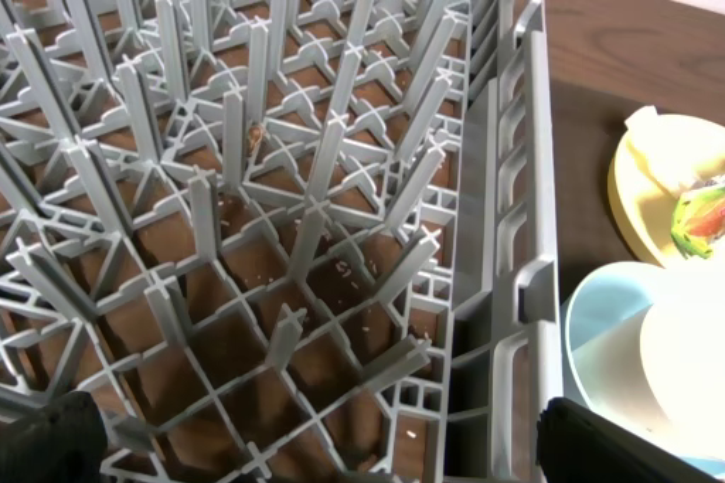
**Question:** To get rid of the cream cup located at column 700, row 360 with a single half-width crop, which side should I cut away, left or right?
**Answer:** right

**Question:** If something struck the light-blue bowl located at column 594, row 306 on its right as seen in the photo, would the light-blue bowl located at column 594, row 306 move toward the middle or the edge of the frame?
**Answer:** the middle

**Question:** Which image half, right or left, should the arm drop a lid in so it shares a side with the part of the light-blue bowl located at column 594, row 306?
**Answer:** right

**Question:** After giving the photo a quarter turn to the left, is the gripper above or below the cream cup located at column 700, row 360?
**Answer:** below

